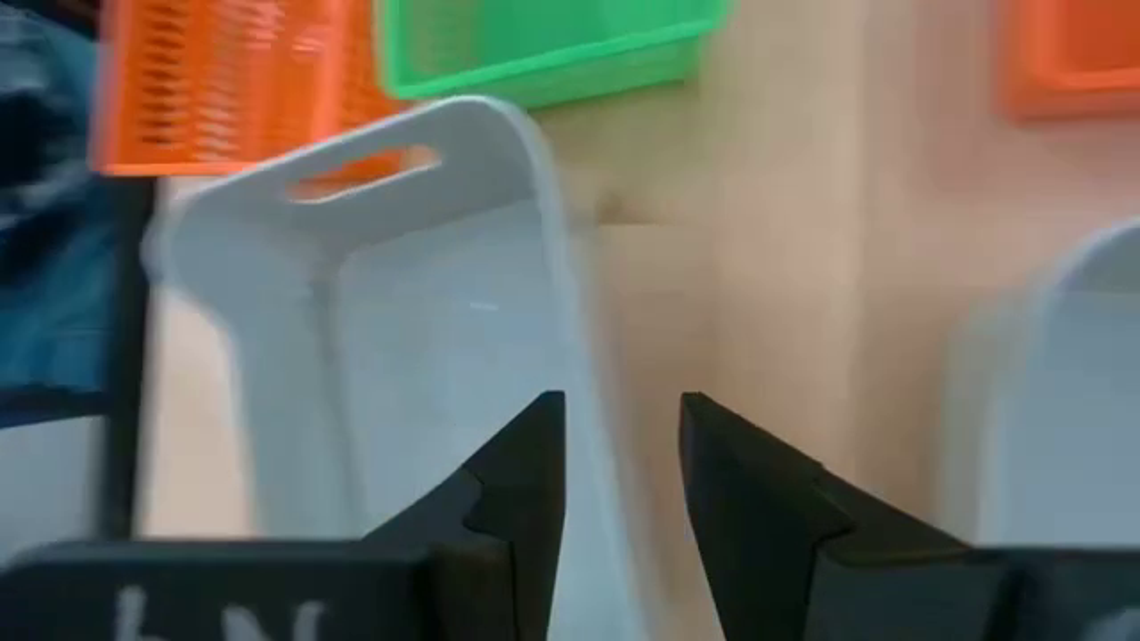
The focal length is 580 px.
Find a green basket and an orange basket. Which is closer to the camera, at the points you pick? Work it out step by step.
Green basket: pixel (576, 56), depth ≈ 17.3 cm
Orange basket: pixel (239, 77), depth ≈ 26.3 cm
Comparison: 17.3 < 26.3
Closer to the camera: green basket
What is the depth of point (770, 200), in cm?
19.9
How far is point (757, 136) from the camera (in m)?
0.200
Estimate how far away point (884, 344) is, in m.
0.187
